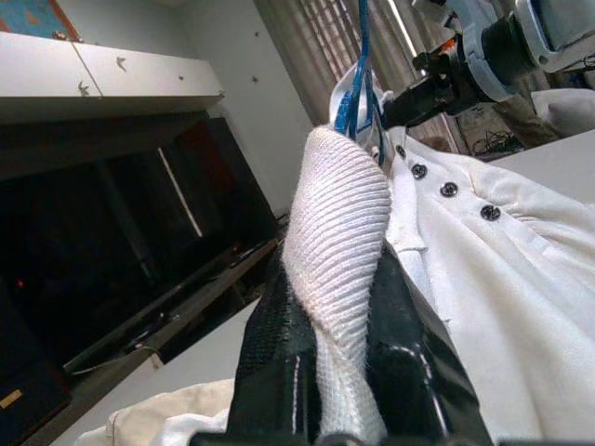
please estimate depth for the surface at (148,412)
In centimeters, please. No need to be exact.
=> 40 centimeters
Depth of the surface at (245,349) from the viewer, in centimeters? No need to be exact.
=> 6 centimeters
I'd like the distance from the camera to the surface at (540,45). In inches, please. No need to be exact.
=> 10 inches
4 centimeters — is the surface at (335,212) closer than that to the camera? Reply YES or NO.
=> NO
